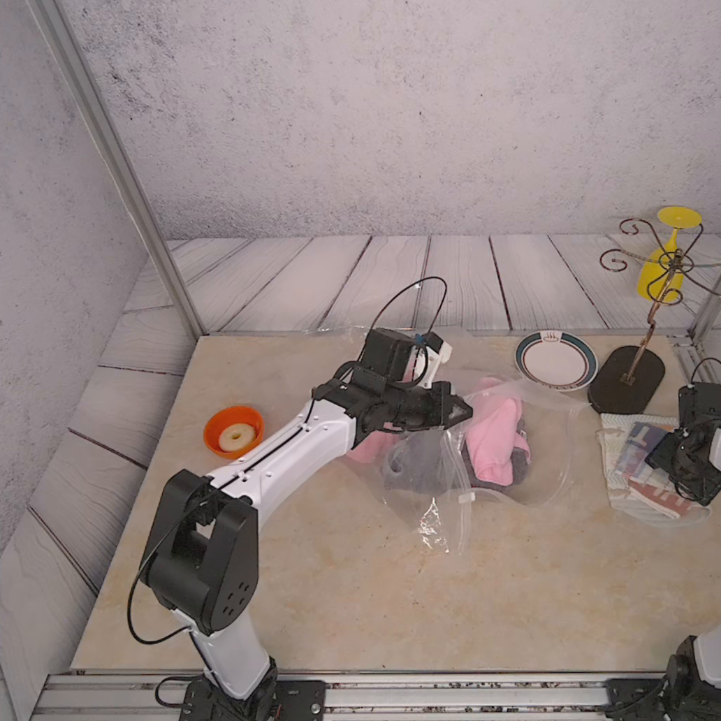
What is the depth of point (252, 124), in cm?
91.1
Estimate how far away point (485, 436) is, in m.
0.891
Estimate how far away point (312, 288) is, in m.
1.179
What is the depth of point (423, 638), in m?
0.814
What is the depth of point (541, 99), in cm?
88.1
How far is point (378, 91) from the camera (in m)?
0.870
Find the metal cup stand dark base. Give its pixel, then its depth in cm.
(636, 373), 111.1 cm
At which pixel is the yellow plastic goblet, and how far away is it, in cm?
(661, 274), 89.1 cm
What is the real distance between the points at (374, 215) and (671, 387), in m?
0.722
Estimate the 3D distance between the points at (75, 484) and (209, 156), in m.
0.600
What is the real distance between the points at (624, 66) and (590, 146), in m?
0.133
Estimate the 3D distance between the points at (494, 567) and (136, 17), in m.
1.021
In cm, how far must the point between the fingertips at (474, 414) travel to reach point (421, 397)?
12.0
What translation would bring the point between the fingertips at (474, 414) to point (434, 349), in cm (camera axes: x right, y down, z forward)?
-6.5, -10.1, -4.1
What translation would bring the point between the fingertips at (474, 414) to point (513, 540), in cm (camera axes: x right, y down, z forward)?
7.5, 22.4, 8.0
